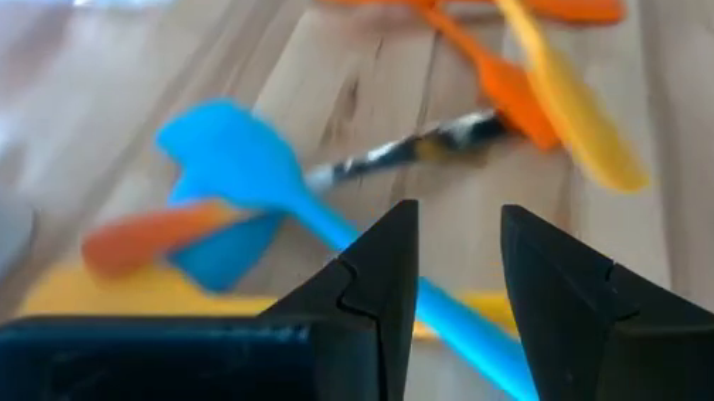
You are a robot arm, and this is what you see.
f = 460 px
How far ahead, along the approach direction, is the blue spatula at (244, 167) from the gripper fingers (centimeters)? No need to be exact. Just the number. 9
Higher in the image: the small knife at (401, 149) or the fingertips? The small knife at (401, 149)
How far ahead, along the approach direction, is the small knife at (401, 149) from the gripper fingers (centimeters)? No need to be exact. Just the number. 12
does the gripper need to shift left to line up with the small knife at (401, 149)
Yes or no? Yes
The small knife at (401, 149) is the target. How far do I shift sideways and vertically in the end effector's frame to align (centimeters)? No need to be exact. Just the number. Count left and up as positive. [2, -2]
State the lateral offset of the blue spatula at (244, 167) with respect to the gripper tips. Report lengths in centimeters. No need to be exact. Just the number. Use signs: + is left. 9
